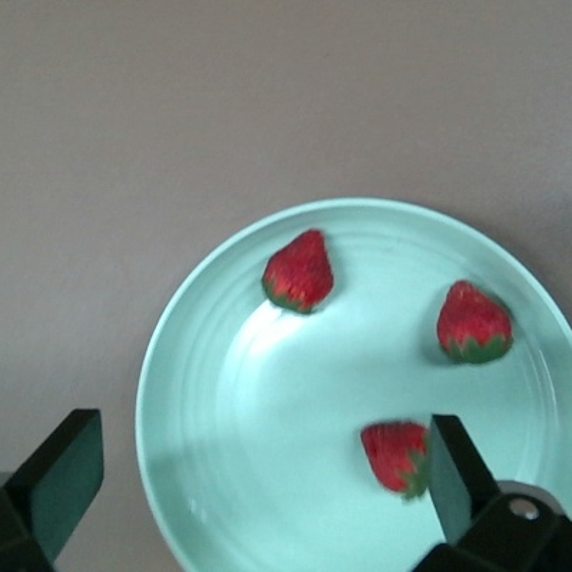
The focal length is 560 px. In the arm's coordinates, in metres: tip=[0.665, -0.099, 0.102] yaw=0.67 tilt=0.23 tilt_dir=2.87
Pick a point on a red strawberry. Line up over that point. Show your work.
Red strawberry: at (298, 281)
Going straight down, the gripper lands at: (310, 385)
Offset right in the picture ≈ -0.001 m
Offset up in the picture ≈ 0.049 m
Picture right, in the arm's axes = (cos(yaw), sin(yaw)) = (cos(0.67), sin(0.67)) = (0.784, 0.621)
Picture up, in the arm's axes = (-sin(yaw), cos(yaw)) = (-0.621, 0.784)
Move = offset right × picture right + offset up × picture up = -0.001 × (0.784, 0.621) + 0.049 × (-0.621, 0.784) = (-0.031, 0.038) m
Goal = tip + move = (0.665, -0.099) + (-0.031, 0.038) = (0.634, -0.061) m
Length of the move = √((-0.031)² + 0.038²) = 0.049 m
Lined up already (within 0.02 m)? 0.049 ≥ 0.02, so no
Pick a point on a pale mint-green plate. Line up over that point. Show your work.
Pale mint-green plate: at (257, 393)
Going straight down, the gripper lands at: (310, 385)
Offset right in the picture ≈ -0.025 m
Offset up in the picture ≈ -0.004 m
Picture right, in the arm's axes = (cos(yaw), sin(yaw)) = (cos(0.67), sin(0.67)) = (0.784, 0.621)
Picture up, in the arm's axes = (-sin(yaw), cos(yaw)) = (-0.621, 0.784)
Move = offset right × picture right + offset up × picture up = -0.025 × (0.784, 0.621) + (-0.004) × (-0.621, 0.784) = (-0.017, -0.019) m
Goal = tip + move = (0.665, -0.099) + (-0.017, -0.019) = (0.648, -0.118) m
Length of the move = √((-0.017)² + (-0.019)²) = 0.025 m
Lined up already (within 0.02 m)? 0.025 ≥ 0.02, so no
